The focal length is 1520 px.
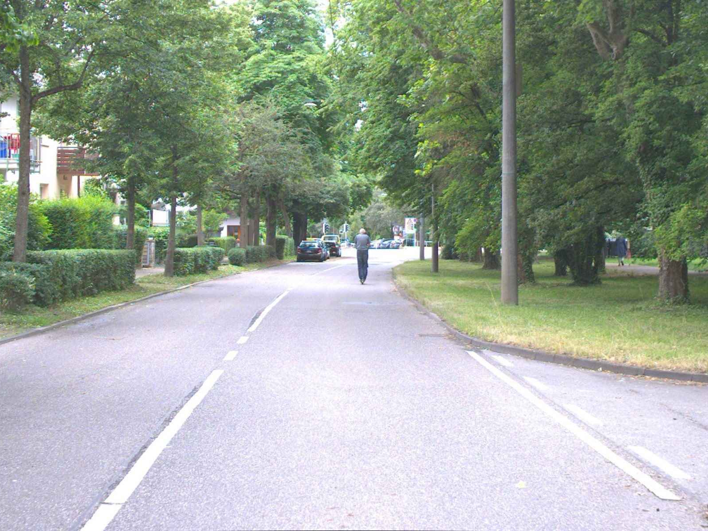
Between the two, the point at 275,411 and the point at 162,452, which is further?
the point at 275,411

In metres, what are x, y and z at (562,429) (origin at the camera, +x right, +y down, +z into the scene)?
(1.71, 1.33, 12.42)

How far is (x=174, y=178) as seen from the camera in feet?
141

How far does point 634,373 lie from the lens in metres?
17.7

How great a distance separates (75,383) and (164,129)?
87.9ft

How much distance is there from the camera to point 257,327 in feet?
84.8

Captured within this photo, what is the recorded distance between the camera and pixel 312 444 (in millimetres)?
11164

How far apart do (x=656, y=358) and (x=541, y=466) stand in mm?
8089

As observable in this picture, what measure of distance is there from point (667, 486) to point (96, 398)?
6503mm

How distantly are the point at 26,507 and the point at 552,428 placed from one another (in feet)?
17.0

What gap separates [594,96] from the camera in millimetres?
33721

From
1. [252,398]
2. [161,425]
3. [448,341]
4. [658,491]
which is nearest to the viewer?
[658,491]

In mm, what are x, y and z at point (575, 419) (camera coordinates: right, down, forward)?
(1923, 1328, 13220)

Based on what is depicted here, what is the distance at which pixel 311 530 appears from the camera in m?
7.97

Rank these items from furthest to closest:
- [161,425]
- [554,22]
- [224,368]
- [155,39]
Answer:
[554,22] > [155,39] > [224,368] > [161,425]

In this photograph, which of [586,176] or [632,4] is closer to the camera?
[632,4]

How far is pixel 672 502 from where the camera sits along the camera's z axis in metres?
8.84

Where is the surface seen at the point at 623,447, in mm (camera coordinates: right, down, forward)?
(2015, 1352, 11384)

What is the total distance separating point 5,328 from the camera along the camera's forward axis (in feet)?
79.6

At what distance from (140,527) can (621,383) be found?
32.5 feet

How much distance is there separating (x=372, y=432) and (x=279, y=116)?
66.3 meters

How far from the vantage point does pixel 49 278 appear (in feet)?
85.5

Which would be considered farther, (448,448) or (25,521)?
(448,448)
